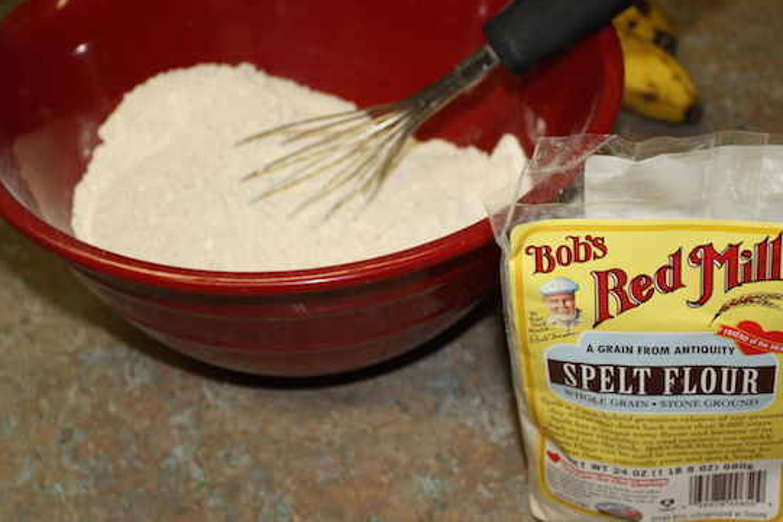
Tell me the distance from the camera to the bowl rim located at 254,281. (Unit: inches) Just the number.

20.5

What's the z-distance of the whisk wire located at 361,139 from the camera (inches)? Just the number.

26.7

